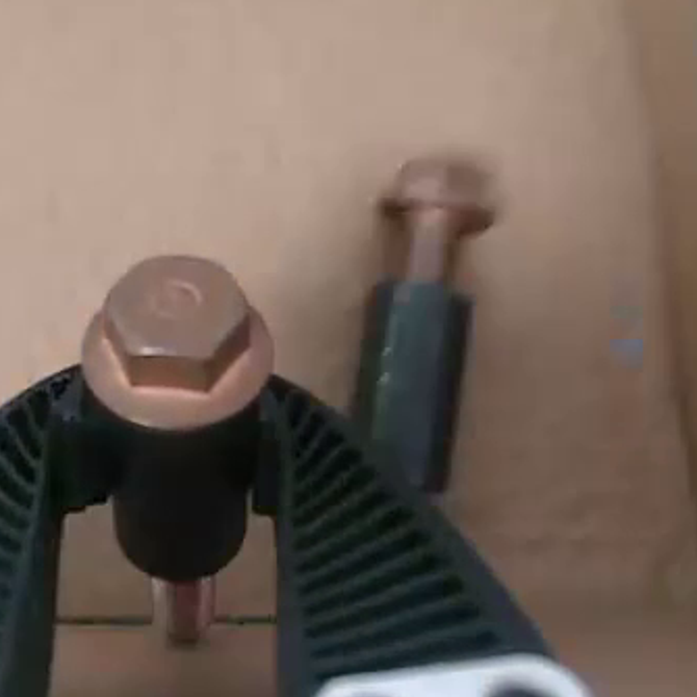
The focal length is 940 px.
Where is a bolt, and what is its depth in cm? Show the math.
Pixel: (440, 207)
Edges: (388, 218), (494, 218)
Apparent size = 494 - 388 = 106 px
True size: about 2.0 cm
Depth = focal length * true size / apparent size = 940 * 2.0 / 106 = 17.7 cm
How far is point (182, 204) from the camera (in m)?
0.190
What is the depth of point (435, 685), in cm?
7.5
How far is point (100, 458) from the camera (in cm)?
11.7
